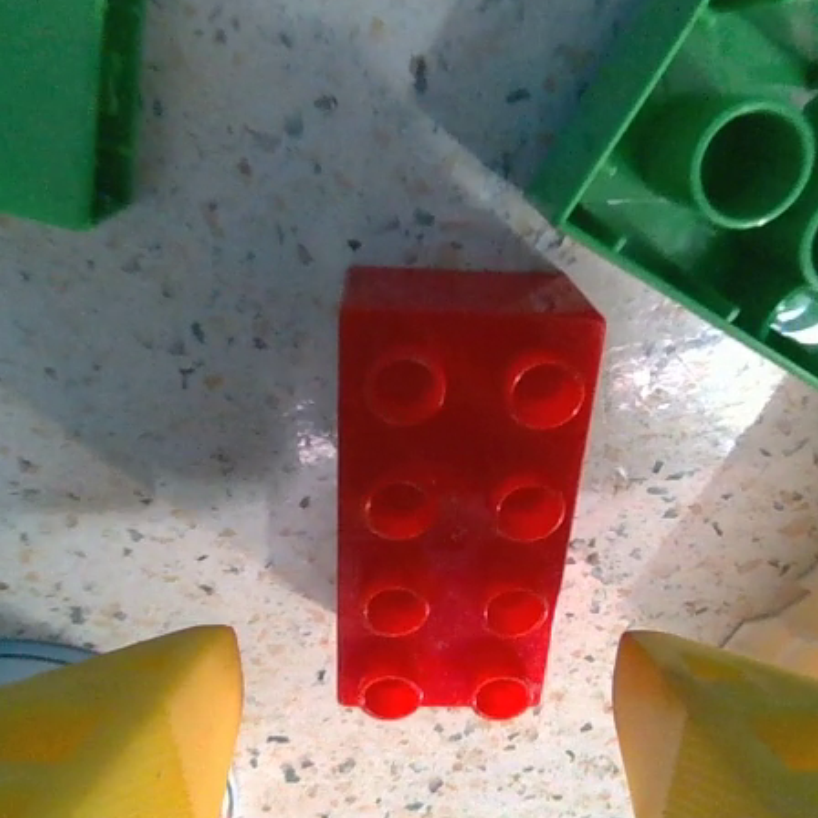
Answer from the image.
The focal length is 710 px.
[request] Rotate the picture so its left edge becomes the top. Is the green lego seen at (767, 159) now above or below the red lego seen at (466, 369)?
a) above
b) below
[reply] b)
[request] Going from the bottom of the image toward the top, which do you get to later: the green lego seen at (767, 159) or the red lego seen at (466, 369)?
a) the red lego
b) the green lego
[reply] b)
[request] To correct an aim that landed on the green lego seen at (767, 159) when the red lego seen at (466, 369) was the target, which way in the image should it move, right or left?
a) right
b) left
[reply] b)
